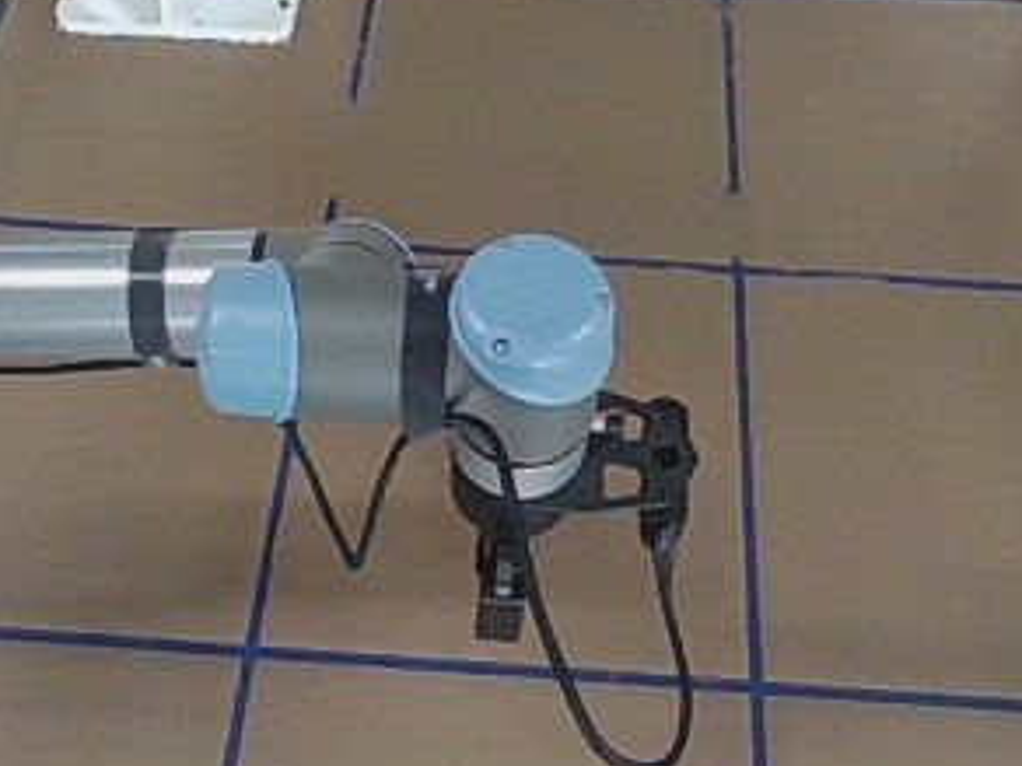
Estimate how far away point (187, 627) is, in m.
1.03
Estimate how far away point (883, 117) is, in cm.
135.2
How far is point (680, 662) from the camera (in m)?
1.02
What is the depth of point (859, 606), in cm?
104.8
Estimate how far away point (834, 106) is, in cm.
136.3
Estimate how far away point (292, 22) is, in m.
1.42
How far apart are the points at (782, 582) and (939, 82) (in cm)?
62.1
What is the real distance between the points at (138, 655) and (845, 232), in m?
0.76
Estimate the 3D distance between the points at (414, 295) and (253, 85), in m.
0.84
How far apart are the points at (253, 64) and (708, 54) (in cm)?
49.3
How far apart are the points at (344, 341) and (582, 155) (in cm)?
75.6
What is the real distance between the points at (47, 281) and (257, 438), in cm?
43.9
